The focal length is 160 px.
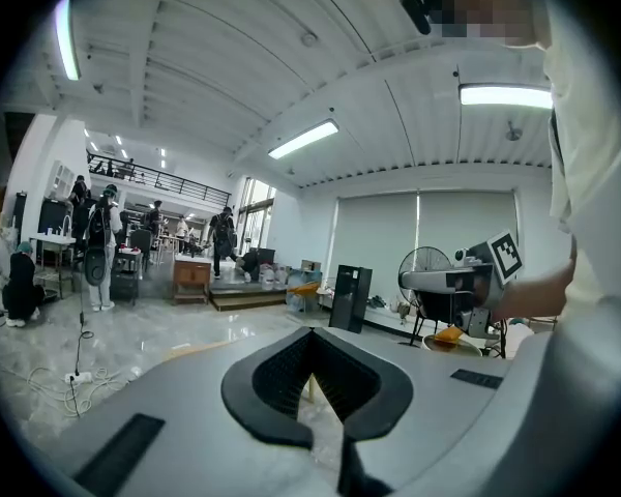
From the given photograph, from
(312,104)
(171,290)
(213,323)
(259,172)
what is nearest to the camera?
(312,104)

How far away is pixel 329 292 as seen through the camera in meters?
3.249

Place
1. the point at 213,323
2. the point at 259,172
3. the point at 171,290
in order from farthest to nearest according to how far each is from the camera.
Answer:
1. the point at 259,172
2. the point at 171,290
3. the point at 213,323

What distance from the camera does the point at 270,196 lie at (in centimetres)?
587.9

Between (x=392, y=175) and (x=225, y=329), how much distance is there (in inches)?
147.92

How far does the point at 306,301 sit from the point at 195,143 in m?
3.753

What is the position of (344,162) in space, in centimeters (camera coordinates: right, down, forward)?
(63.2, -163.4, 266.9)

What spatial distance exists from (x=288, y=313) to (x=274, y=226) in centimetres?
291.0

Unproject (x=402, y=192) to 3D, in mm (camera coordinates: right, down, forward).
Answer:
(1734, -1068, 2592)

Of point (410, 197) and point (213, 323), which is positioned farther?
point (410, 197)

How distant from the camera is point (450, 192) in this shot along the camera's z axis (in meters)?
2.065

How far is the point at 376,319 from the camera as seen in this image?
8.183 feet

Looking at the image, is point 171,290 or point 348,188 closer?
point 171,290

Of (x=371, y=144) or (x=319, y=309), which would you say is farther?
(x=319, y=309)

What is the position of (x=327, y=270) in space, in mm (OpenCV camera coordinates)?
(392, 513, 3537)

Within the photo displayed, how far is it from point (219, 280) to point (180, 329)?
78.60 inches

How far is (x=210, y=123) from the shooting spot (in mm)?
1819

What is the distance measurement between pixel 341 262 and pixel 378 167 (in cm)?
210.5

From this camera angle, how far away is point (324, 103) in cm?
142.9

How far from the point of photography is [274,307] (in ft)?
10.066

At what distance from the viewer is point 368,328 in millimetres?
2473

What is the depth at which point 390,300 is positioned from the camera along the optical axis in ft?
8.401

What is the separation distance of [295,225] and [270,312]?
242.0 cm
